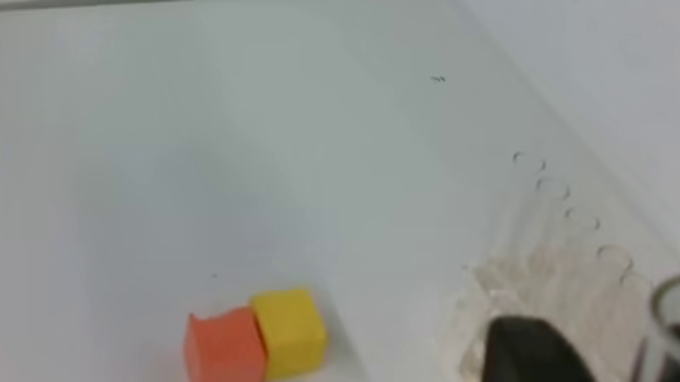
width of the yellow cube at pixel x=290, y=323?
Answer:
about 37 mm
